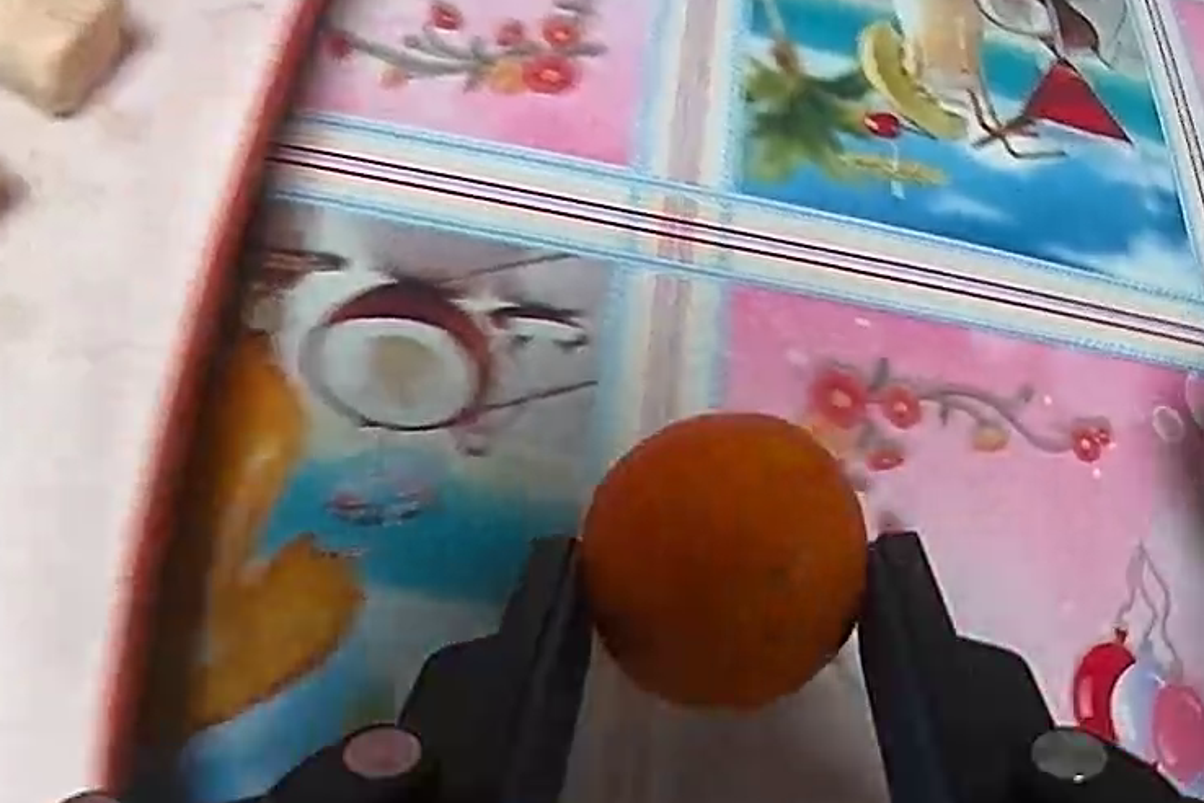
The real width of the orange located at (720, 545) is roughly 0.031 m.
